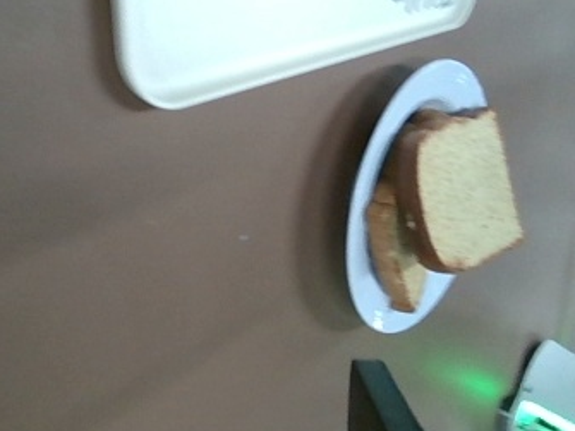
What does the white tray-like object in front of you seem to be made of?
It seems to be made of plastic.

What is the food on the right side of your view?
It is sliced bread or cake.

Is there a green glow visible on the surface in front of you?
Yes, there is.

how far ahead along the gripper direction is the spot at (381, 303)
Measure in centimetres.
33.6

